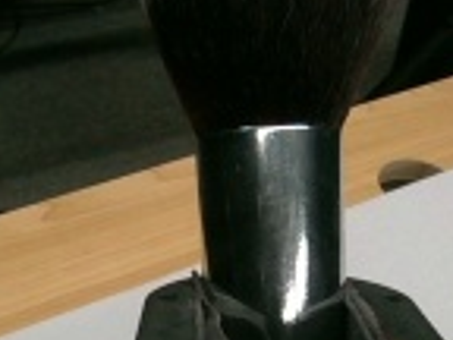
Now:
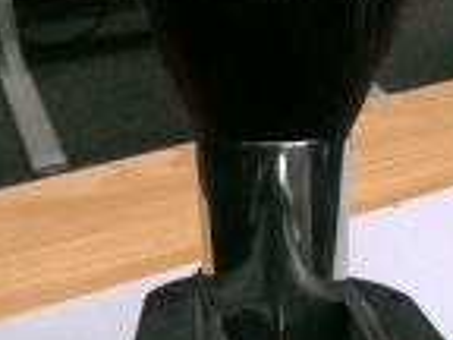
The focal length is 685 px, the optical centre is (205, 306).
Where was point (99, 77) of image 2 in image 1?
[15, 92]
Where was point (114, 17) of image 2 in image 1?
[29, 30]
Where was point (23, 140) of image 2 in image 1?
out of view
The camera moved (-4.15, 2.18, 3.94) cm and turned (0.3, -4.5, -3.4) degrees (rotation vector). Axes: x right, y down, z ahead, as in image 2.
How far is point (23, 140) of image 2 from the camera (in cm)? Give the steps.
In image 1: out of view, so can't triangulate
Estimated depth: about 144.1 cm
